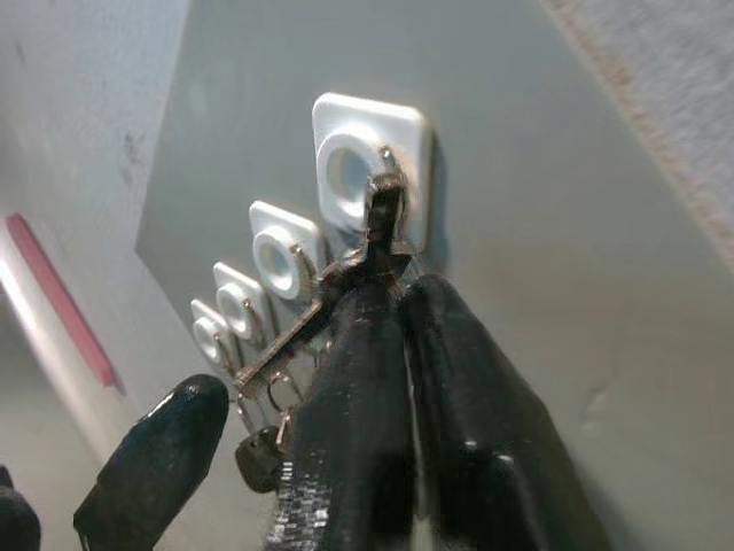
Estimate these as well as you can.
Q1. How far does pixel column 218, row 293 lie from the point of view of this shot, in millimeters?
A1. 230 millimeters or so.

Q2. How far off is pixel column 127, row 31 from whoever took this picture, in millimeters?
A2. Around 211 millimeters.

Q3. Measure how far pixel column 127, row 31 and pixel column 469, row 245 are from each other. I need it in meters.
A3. It's about 0.193 meters.

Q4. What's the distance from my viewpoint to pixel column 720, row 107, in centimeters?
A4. 7.5 centimeters.

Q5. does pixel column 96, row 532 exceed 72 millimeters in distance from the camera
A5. Yes.

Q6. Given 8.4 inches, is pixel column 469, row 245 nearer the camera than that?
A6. Yes.

